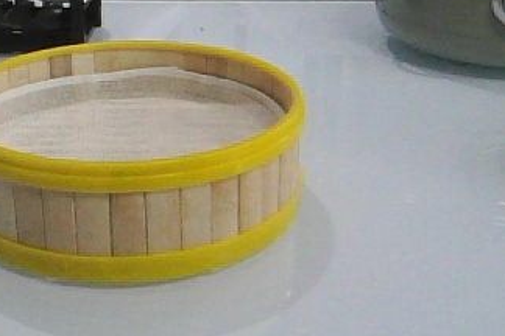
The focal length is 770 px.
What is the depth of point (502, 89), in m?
0.675
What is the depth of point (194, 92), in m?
0.569
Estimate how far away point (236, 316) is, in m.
0.383
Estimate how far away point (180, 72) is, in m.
0.574
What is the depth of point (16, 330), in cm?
37.3
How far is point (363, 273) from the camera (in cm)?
41.5
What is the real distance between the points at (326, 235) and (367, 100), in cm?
23.0
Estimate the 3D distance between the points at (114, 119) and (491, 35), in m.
0.347
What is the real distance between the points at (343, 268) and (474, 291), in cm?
6.8
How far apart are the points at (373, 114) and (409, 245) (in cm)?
20.2
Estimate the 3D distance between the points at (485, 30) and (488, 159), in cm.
16.9
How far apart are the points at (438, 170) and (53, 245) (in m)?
0.280
